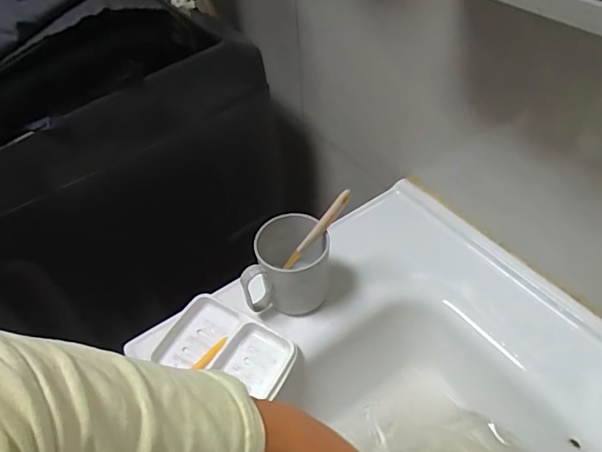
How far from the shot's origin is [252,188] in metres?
0.768

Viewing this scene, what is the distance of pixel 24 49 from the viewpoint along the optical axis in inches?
16.39

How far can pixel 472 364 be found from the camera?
58.4 cm

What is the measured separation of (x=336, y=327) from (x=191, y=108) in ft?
1.117

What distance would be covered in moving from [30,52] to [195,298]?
0.316 metres

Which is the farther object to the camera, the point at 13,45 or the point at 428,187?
the point at 428,187

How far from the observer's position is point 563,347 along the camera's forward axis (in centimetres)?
54.2

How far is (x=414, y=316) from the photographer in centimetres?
59.0

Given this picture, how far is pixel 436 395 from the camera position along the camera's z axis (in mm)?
598

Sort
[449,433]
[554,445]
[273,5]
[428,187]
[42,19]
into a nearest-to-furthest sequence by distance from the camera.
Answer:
1. [42,19]
2. [554,445]
3. [449,433]
4. [428,187]
5. [273,5]

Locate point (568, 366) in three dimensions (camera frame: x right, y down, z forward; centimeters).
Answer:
(29.5, 15.6, 53.0)

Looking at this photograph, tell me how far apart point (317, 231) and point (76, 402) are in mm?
361

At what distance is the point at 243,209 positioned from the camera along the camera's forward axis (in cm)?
79.2

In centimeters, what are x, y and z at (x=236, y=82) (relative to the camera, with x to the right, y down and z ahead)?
(-8.7, -19.1, 61.1)

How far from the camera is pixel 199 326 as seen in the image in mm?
557

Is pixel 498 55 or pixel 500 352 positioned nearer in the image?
pixel 498 55

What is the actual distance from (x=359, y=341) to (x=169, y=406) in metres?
0.370

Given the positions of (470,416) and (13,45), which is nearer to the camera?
(13,45)

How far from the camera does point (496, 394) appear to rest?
57.2 centimetres

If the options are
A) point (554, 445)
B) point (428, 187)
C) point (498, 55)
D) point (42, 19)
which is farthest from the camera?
point (428, 187)

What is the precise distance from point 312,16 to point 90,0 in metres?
0.279

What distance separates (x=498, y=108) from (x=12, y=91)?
530mm

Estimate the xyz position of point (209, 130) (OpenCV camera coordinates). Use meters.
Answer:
(-0.131, -0.136, 0.649)
